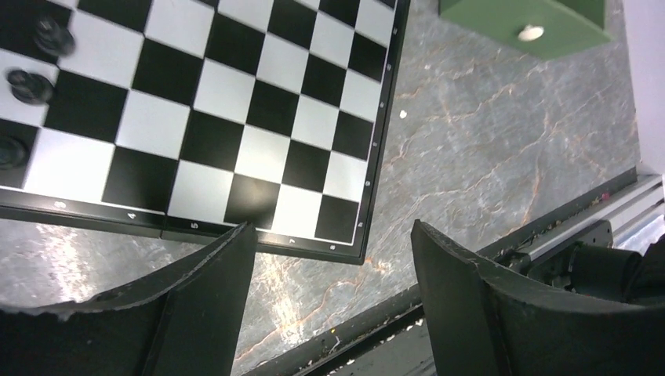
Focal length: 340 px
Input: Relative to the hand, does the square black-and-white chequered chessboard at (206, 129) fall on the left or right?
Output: Left.
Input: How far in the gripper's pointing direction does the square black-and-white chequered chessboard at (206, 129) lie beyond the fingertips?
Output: 7.6 cm.
